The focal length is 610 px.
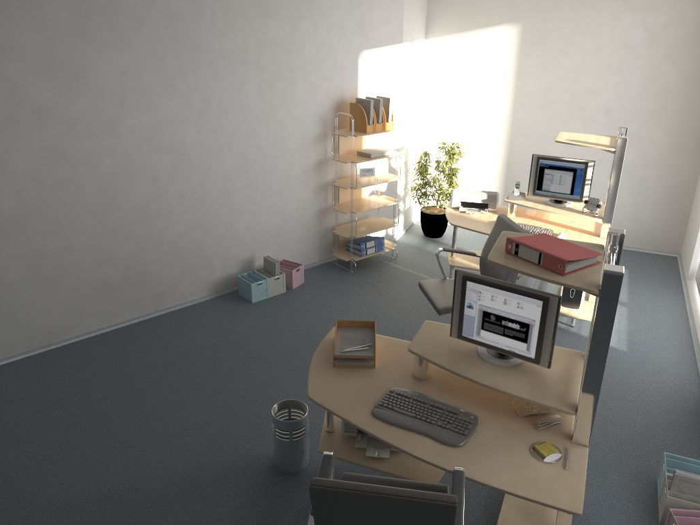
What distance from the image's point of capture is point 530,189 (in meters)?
5.42

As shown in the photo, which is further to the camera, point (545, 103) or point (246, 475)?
point (545, 103)

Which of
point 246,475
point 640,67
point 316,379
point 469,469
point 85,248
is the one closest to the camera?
point 469,469

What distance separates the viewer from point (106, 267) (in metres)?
4.88

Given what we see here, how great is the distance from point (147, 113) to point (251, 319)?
1868mm

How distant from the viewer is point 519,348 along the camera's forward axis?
2907 millimetres

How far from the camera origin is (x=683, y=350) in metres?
4.82

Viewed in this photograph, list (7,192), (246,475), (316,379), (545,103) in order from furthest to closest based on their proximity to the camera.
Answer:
1. (545,103)
2. (7,192)
3. (246,475)
4. (316,379)

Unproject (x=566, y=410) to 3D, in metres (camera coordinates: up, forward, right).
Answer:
(-0.64, 2.65, 0.94)

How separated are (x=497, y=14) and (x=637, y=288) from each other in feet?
10.5

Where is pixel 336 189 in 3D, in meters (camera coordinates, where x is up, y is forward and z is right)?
(0.75, 6.21, -0.14)

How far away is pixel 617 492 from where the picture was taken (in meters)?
3.41

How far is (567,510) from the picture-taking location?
2.33 metres

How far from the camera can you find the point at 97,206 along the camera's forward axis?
4.69m

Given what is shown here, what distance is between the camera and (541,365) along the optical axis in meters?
2.88

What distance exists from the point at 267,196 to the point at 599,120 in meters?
3.61

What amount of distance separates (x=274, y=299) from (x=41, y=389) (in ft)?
6.73

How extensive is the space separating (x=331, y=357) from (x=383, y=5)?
3969 millimetres

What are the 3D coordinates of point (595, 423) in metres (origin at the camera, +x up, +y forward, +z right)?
(-1.05, 3.96, 1.60)

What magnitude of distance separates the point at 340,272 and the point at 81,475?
3.24 meters

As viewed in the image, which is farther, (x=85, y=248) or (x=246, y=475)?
(x=85, y=248)

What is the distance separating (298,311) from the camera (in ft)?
17.6

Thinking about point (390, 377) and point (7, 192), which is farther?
point (7, 192)
